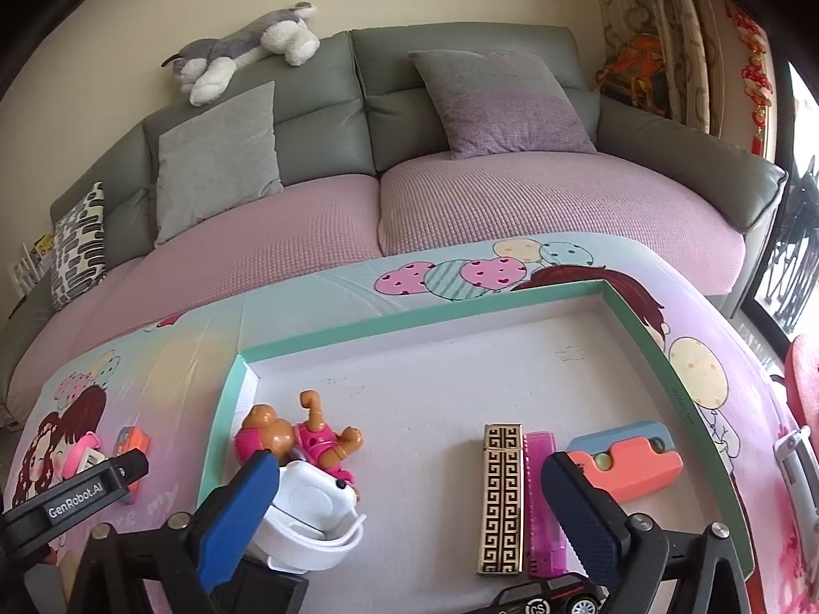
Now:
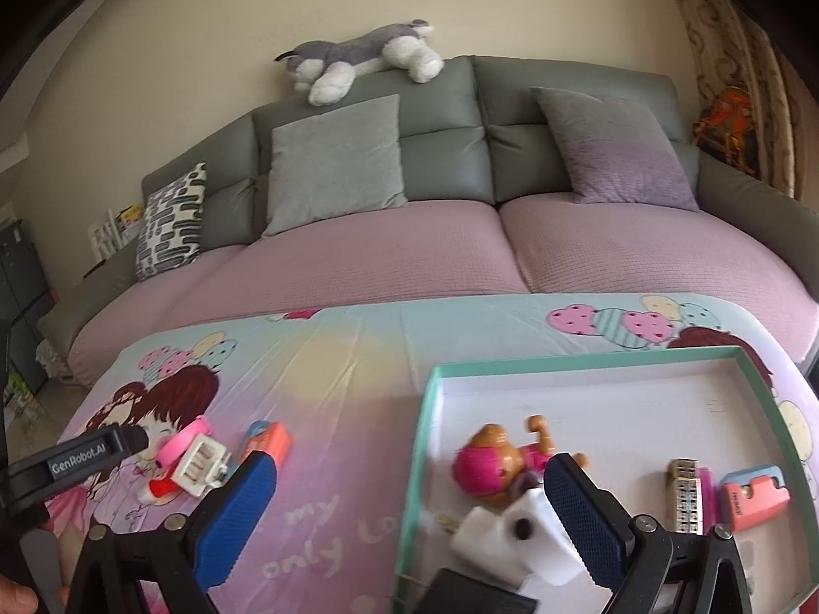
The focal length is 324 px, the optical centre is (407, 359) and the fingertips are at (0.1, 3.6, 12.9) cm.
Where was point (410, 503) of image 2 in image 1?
[202, 487]
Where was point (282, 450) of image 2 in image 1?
[140, 450]
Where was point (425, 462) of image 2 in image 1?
[226, 448]
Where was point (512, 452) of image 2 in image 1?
[282, 431]
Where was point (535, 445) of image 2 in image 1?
[307, 421]
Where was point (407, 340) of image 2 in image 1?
[240, 329]
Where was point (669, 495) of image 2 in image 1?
[482, 469]
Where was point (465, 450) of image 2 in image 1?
[239, 432]
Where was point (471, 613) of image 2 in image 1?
[239, 588]
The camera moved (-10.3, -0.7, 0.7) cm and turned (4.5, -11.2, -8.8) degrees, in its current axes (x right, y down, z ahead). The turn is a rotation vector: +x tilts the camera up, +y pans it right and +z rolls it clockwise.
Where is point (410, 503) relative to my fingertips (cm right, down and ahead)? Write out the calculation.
In image 1: (202, 487)
Lens distortion: too large to triangulate
Depth by eye ~ 16.4 cm
Right of the camera ~ 0.2 cm
Down from the camera ~ 7.8 cm
Offset = (right, down, depth) - fingertips = (0.2, 7.8, 16.4) - (0.1, 3.6, 12.9) = (0.1, 4.2, 3.5) cm
Is that point where the fingertips would close? no
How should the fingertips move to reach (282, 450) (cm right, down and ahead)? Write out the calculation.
In image 1: (140, 450)
Lens distortion: too large to triangulate
Depth by eye ~ 23.2 cm
Right of the camera ~ -9.7 cm
Down from the camera ~ 7.1 cm
Offset = (right, down, depth) - fingertips = (-9.7, 7.1, 23.2) - (0.1, 3.6, 12.9) = (-9.8, 3.5, 10.3) cm
Is that point where the fingertips would close? no
